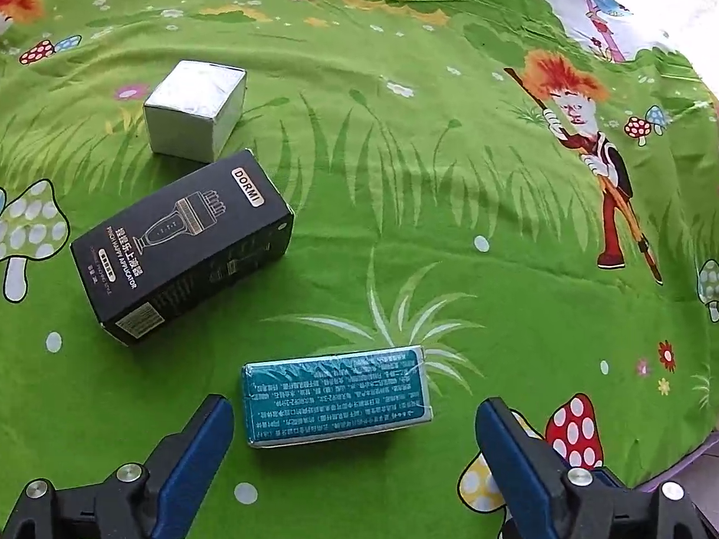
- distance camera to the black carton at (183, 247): 11.8cm
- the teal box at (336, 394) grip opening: 3.1cm
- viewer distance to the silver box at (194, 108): 14.2cm
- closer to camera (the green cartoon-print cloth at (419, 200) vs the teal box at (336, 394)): the teal box
